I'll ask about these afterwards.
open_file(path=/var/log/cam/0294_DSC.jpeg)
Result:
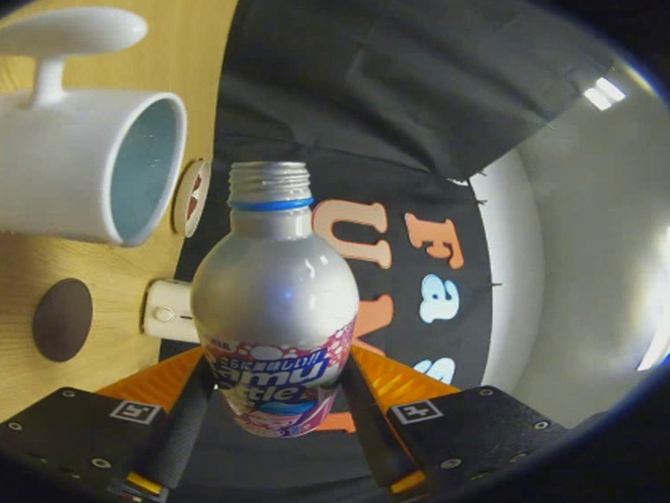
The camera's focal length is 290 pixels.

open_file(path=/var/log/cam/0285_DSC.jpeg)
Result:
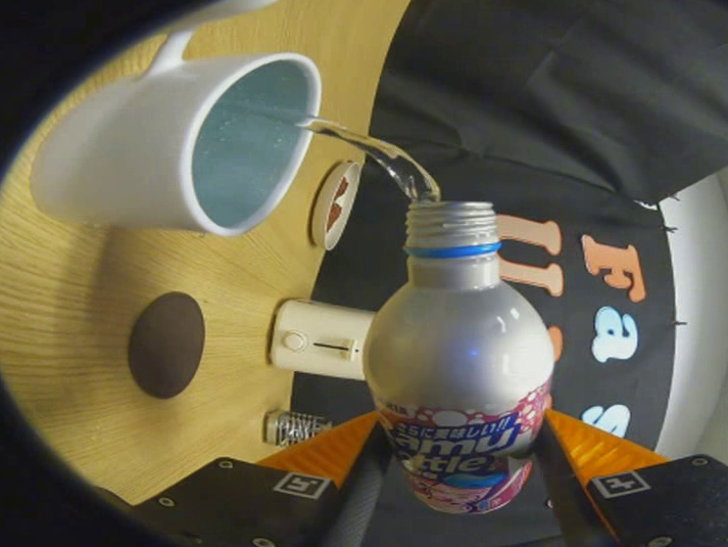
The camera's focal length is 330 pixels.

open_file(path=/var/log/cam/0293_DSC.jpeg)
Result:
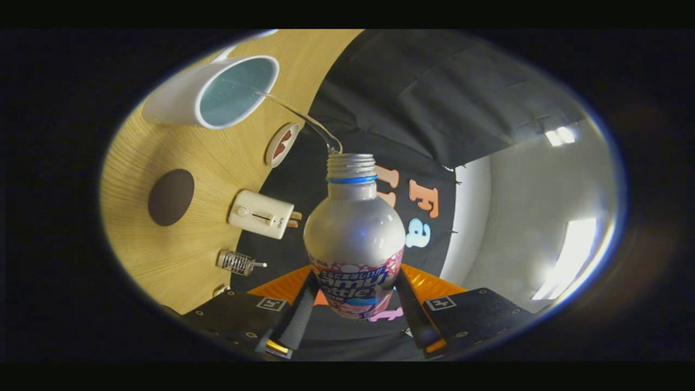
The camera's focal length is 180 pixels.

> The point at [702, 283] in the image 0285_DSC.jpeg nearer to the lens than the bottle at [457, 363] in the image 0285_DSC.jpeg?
no
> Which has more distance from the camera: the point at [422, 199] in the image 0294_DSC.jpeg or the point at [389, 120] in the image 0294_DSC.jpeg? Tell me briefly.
The point at [422, 199] in the image 0294_DSC.jpeg, by depth.
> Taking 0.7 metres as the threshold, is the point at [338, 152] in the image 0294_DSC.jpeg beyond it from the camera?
yes
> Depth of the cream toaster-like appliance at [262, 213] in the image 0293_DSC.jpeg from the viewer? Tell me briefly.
0.449 metres, roughly.
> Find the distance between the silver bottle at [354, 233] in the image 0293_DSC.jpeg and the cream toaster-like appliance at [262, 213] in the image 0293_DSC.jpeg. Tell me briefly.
Roughly 0.437 metres.
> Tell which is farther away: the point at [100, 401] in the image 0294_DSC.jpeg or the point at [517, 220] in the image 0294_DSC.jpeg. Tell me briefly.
The point at [517, 220] in the image 0294_DSC.jpeg, I'd say.
